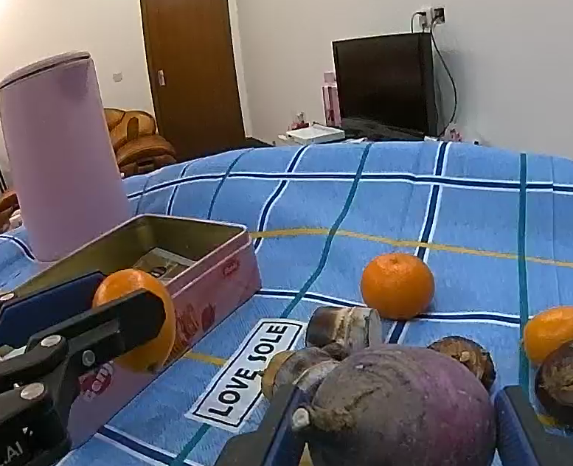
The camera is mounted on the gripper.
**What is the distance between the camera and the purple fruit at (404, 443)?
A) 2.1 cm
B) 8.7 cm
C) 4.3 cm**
B

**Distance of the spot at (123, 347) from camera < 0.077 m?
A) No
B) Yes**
A

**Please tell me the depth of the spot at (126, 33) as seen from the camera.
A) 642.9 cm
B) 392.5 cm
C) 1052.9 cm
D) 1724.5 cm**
B

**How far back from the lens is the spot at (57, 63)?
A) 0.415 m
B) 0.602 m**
A

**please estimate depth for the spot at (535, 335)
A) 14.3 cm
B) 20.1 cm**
B

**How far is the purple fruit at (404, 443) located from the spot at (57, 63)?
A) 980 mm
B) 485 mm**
B

